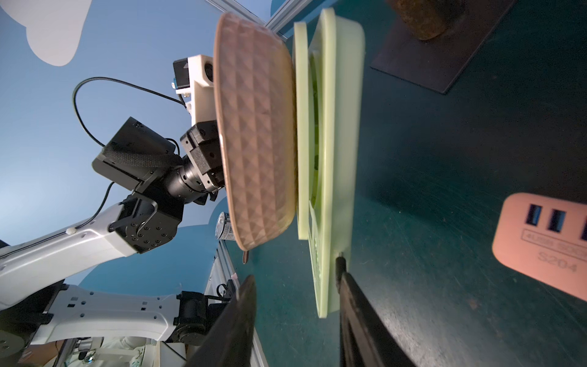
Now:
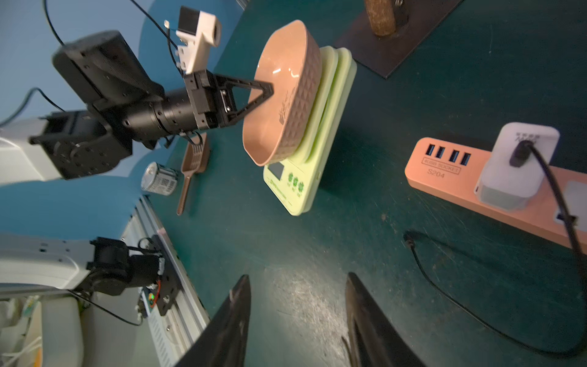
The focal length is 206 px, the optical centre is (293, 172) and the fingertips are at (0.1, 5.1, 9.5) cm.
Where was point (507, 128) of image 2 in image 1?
out of view
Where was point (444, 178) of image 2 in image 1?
[578, 272]
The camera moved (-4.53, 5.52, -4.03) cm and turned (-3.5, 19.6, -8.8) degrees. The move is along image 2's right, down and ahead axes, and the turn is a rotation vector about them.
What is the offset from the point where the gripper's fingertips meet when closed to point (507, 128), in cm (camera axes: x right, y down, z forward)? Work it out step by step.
Same point in image 1: out of view, so can't triangulate
Estimated depth ~ 15.4 cm
Right of the camera ~ 16.0 cm
Down from the camera ~ -3.0 cm
Offset = (right, down, depth) - fingertips = (16.0, -3.0, 15.4) - (0.1, 5.1, 9.5) = (15.9, -8.1, 5.9) cm
If I closed now, would that point be between the fingertips? no
